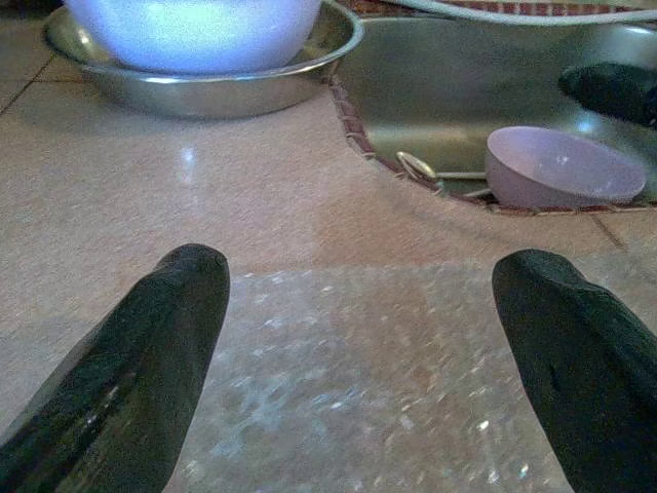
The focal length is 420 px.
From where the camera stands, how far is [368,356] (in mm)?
126

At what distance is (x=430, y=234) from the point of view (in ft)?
0.56

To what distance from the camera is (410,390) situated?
0.12 meters

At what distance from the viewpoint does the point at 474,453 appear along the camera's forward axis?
0.360 ft

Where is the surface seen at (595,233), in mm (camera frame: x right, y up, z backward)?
(115, 5, -178)

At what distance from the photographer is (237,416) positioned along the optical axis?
111 mm

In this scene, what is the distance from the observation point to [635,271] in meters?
0.16

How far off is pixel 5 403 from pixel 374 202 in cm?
14.5

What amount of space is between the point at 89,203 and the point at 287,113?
0.12 metres

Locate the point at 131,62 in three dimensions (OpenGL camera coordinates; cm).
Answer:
(-9.9, 9.1, -20.6)

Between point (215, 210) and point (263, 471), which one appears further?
point (215, 210)

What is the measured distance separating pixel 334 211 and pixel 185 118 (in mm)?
109

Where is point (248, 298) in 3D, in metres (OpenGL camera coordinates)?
(-0.028, -0.018, -0.140)

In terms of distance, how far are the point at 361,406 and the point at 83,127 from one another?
0.20 meters

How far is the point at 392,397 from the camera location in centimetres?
11.9

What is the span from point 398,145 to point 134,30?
1.152ft

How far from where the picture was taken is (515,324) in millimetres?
90

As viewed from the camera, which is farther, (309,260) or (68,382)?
(309,260)

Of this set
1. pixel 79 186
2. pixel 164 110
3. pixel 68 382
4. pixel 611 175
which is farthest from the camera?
pixel 611 175

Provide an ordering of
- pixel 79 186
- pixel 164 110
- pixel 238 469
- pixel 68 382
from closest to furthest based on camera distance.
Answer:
pixel 68 382
pixel 238 469
pixel 79 186
pixel 164 110

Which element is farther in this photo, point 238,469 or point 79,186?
point 79,186

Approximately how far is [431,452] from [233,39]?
18.7cm

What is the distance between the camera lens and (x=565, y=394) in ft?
0.23
